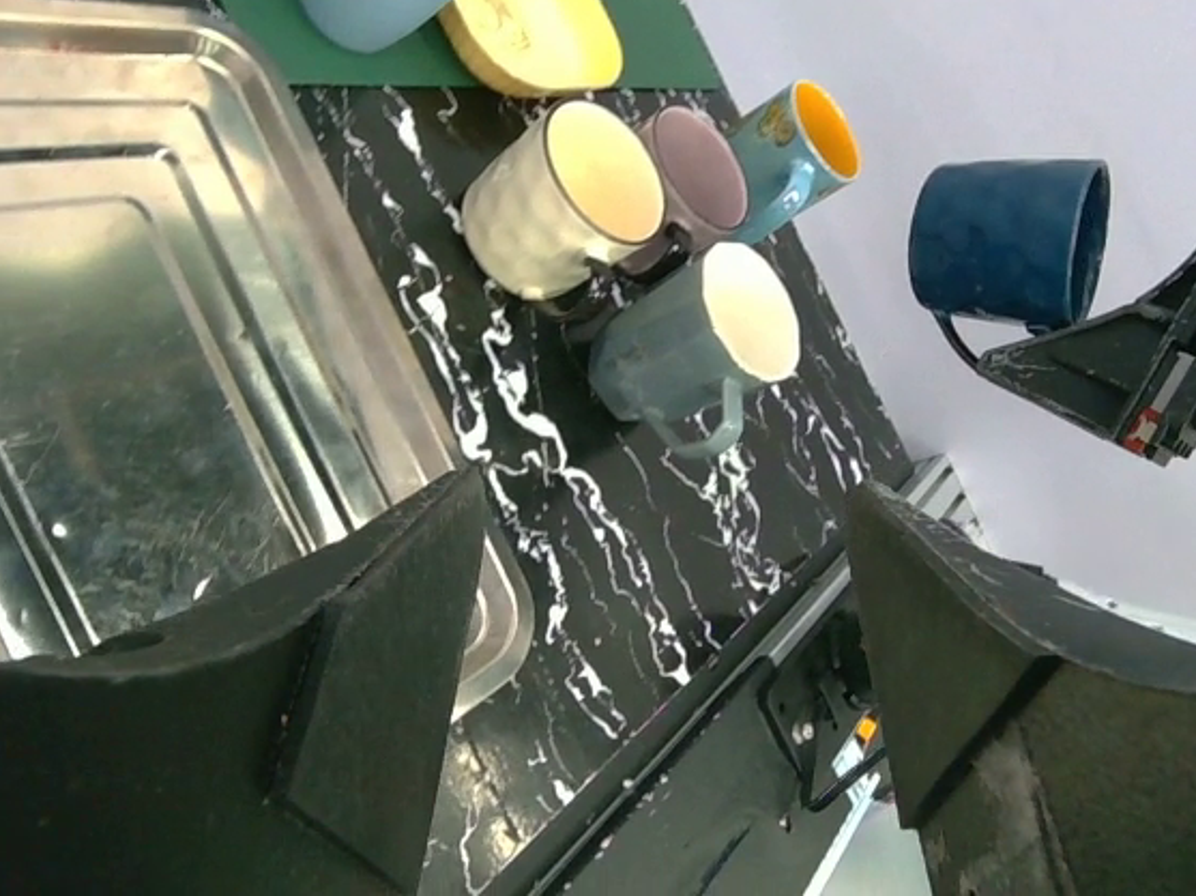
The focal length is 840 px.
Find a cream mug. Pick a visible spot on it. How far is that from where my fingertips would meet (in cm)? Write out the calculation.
Where the fingertips would meet: at (668, 497), depth ≈ 14.9 cm
Cream mug: at (563, 207), depth ≈ 42.5 cm
Ahead = object depth - fingertip depth = 42.5 - 14.9 = 27.6 cm
Right of the fingertips ≈ -5.7 cm
Down from the fingertips ≈ -11.1 cm
Straight-line distance = √(ahead² + right² + down²) = √(27.6² + (-5.7)² + (-11.1)²) = 30.3 cm
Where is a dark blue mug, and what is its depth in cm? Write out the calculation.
Location: (1008, 235)
Edges: (909, 246), (1102, 246)
Apparent size = 1102 - 909 = 193 px
True size ≈ 10.1 cm
Distance = focal length × true size / apparent size = 840 × 10.1 / 193 = 44.0 cm
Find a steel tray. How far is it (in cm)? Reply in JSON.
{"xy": [211, 396], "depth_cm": 34.7}
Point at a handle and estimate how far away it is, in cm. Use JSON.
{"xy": [722, 439], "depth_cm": 43.6}
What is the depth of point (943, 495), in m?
0.81
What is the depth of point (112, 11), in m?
0.36
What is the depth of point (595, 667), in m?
0.45
